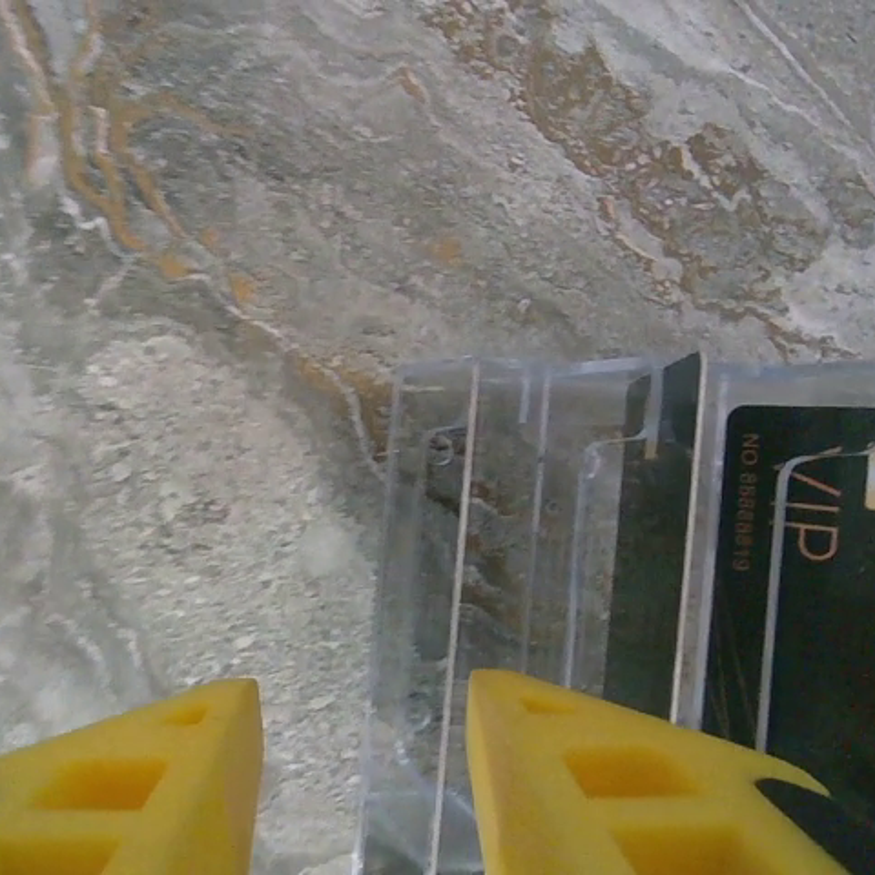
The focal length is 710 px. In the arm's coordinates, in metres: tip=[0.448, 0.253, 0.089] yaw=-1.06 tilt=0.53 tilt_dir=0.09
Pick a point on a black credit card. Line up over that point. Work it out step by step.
Black credit card: at (852, 715)
Where the gripper would land: (293, 609)
Error right in the image: about 0.087 m
Error up in the image: about -0.012 m
Image right, in the arm's axes = (cos(yaw), sin(yaw)) = (cos(-1.06), sin(-1.06)) = (0.489, -0.872)
Image up, in the arm's axes = (-sin(yaw), cos(yaw)) = (0.872, 0.489)
Move = error right * image right + error up * image up = 0.087 * (0.489, -0.872) + (-0.012) * (0.872, 0.489) = (0.032, -0.082) m
Goal = tip + move = (0.448, 0.253) + (0.032, -0.082) = (0.480, 0.171) m
Length of the move = sqrt(0.032^2 + (-0.082)^2) = 0.088 m
Lined up to begin with (within 0.02 m)? 0.088 >= 0.02, so no
